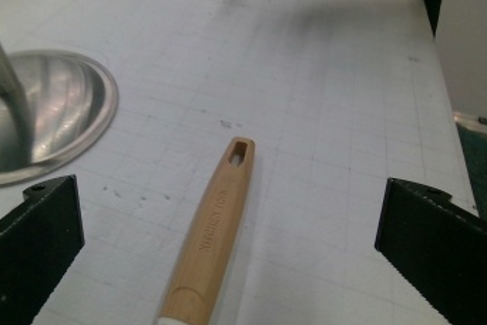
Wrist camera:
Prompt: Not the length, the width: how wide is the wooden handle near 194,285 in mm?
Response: 22 millimetres.

